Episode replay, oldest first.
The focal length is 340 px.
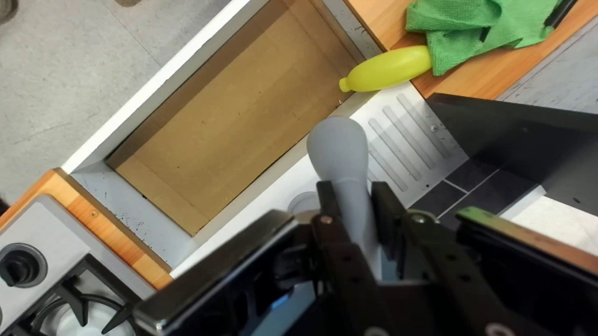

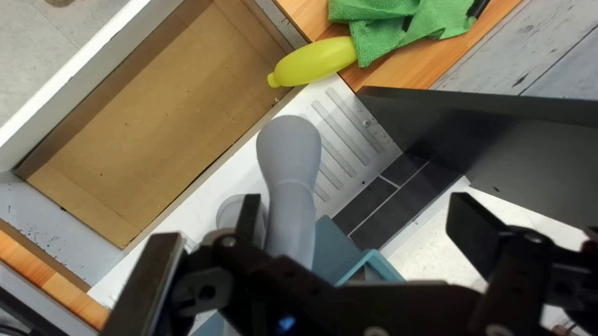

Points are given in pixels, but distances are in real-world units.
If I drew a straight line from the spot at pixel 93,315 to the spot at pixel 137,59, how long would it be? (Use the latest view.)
Somewhere around 27.8 centimetres.
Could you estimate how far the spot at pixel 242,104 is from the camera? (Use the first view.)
Approximately 44.0 centimetres.
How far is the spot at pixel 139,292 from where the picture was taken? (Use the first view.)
The depth is 37.3 centimetres.
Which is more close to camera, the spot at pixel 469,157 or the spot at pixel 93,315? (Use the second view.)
the spot at pixel 469,157
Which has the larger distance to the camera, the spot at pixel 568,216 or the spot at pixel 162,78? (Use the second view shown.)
The spot at pixel 162,78.
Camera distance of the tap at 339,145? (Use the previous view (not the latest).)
Depth: 18.0 centimetres.
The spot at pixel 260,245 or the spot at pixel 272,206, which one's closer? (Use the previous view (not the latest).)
The spot at pixel 260,245 is nearer.
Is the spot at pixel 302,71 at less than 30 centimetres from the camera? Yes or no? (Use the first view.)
No
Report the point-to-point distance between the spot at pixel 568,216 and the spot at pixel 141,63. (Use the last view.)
Around 40.6 centimetres, point to point.
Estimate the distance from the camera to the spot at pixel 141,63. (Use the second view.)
The camera is 38.9 centimetres from the spot at pixel 141,63.
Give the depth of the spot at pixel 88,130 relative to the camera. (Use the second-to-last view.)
90.5 centimetres or so.
